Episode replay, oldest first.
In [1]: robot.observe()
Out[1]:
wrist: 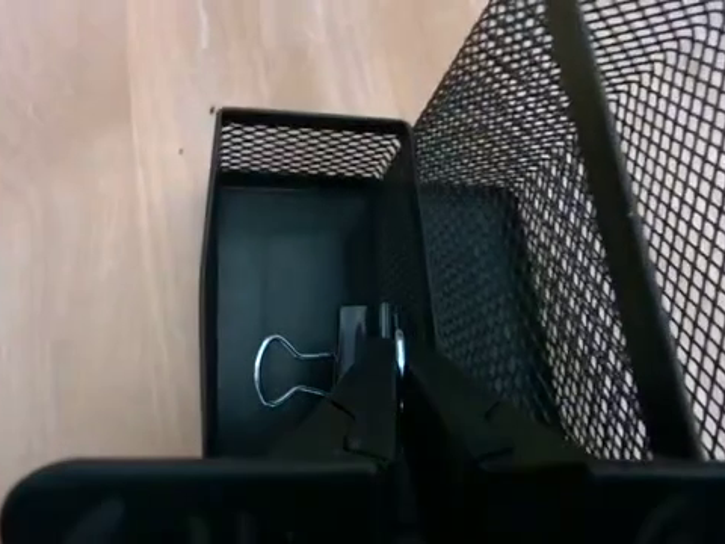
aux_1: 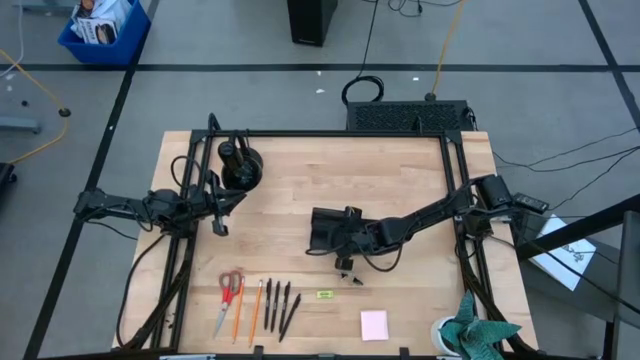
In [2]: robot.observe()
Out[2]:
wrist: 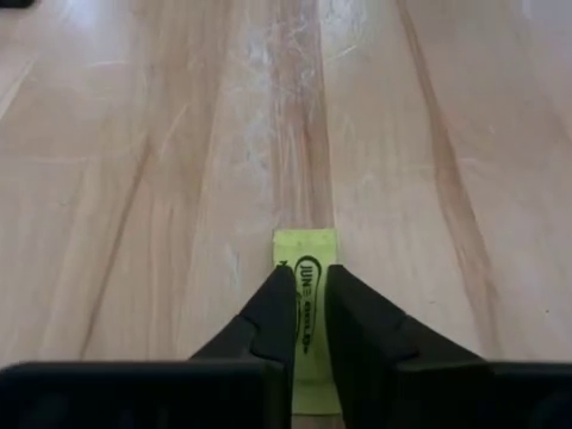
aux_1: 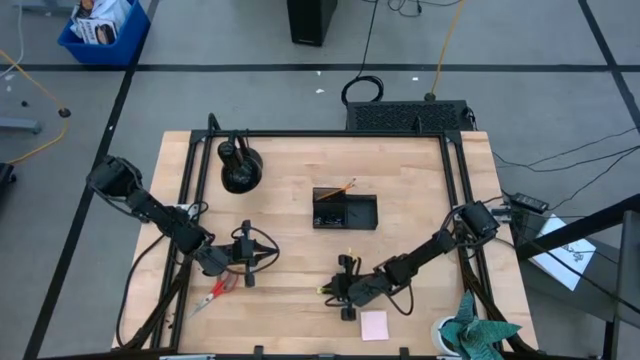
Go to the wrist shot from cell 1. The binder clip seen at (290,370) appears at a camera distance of 5.5 inches.
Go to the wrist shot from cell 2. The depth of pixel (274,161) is 4.2 inches.
